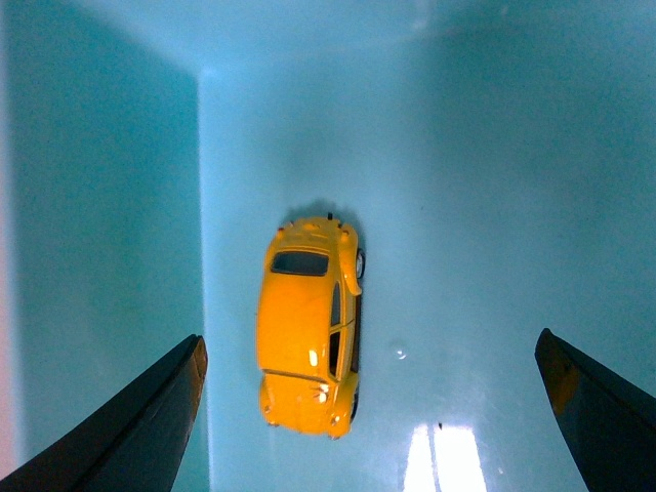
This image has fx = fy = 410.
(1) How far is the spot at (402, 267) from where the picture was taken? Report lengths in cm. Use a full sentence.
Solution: The distance from the camera to the spot at (402, 267) comes out to 19 cm.
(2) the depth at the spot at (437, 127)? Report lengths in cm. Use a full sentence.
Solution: Measured from the camera, the spot at (437, 127) is 18 cm away.
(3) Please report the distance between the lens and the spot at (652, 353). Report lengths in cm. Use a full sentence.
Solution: The picture puts the spot at (652, 353) at a depth of 16 cm.
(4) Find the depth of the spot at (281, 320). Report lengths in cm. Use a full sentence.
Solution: From where the picture was taken, the spot at (281, 320) is about 17 cm away.
